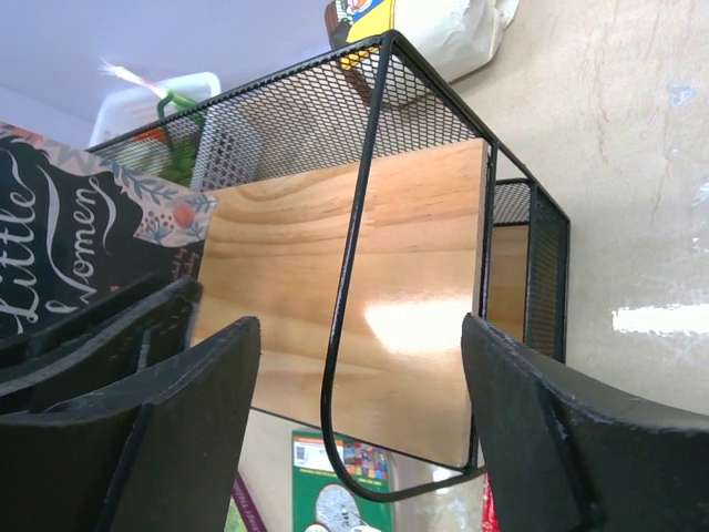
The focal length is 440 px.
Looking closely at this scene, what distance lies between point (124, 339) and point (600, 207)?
0.32 m

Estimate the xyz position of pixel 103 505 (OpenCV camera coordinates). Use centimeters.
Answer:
(-3.9, 3.5, 6.4)

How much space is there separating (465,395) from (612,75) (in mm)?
291

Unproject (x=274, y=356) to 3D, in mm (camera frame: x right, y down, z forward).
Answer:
(-55, 51, 267)

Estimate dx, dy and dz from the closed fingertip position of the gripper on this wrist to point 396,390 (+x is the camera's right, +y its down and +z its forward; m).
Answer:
(0.017, 0.039, 0.061)

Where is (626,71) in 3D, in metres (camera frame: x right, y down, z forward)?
(0.200, -0.153, 0.328)

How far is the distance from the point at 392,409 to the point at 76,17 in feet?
1.88

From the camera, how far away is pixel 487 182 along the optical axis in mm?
205

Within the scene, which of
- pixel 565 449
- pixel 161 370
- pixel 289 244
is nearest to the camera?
pixel 565 449

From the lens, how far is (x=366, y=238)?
23.7 centimetres

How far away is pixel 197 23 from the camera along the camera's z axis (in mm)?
500

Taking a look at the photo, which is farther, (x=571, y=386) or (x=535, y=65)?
(x=535, y=65)

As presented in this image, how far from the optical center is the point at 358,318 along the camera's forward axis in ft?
0.76

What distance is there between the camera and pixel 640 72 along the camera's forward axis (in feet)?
1.05

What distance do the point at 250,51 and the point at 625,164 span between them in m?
0.45

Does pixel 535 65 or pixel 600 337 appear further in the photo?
pixel 535 65

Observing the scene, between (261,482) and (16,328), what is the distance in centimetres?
33.2

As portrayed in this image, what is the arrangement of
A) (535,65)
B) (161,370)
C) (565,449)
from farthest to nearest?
(535,65), (161,370), (565,449)

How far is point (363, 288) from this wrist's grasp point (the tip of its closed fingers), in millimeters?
84

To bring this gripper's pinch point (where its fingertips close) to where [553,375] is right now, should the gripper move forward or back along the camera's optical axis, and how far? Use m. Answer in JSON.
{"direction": "back", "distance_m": 0.059}

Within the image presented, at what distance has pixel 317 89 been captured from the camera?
0.591ft

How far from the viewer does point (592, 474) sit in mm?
65

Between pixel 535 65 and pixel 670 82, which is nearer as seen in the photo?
pixel 670 82

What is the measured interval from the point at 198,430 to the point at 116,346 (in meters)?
0.11

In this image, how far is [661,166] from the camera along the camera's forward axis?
30.3 cm

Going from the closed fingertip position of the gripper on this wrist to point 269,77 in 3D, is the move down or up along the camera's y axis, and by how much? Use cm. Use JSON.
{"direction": "up", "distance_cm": 9.8}

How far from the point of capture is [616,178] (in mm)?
320
